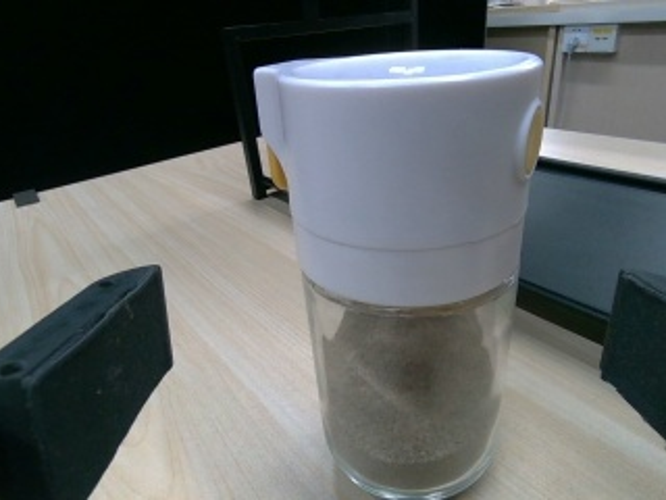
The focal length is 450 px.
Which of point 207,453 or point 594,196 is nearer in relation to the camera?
point 207,453

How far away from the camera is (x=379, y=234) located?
0.339 feet

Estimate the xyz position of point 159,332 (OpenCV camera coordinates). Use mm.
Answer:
(-34, 16, 89)

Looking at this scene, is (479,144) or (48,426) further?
(479,144)

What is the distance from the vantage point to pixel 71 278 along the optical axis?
1.091 ft

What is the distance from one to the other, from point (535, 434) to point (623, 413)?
39 millimetres

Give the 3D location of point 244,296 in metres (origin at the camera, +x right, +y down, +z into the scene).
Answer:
(-0.056, 0.030, 0.291)

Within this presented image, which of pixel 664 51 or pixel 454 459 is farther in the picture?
pixel 664 51

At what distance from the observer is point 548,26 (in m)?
1.666

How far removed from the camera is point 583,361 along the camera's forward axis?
8.38 inches

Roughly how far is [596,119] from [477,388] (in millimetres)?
1800

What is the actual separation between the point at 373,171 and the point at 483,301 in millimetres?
45

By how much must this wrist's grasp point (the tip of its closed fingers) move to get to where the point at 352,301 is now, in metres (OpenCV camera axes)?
(-0.006, 0.007, 0.005)

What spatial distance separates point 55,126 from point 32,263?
2.940 feet

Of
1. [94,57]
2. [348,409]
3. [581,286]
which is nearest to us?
[348,409]

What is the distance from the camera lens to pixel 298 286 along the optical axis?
29.6cm

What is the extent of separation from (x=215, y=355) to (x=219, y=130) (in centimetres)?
120.1

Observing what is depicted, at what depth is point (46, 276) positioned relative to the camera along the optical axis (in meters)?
0.340

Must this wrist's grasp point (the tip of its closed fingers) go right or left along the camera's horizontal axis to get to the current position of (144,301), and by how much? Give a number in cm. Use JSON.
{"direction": "left", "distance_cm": 4.5}

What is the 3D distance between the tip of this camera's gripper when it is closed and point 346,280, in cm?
0.8

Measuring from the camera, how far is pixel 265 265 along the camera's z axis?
324 mm

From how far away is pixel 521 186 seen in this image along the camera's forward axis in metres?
0.105

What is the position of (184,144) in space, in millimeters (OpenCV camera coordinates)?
(-420, -298, 1286)

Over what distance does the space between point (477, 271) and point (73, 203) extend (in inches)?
18.96

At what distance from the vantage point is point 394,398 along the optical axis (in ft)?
0.423

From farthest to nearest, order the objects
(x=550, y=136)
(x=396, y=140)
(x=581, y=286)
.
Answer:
(x=550, y=136), (x=581, y=286), (x=396, y=140)

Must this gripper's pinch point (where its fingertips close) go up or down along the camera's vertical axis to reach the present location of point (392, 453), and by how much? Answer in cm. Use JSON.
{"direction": "down", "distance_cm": 5.7}
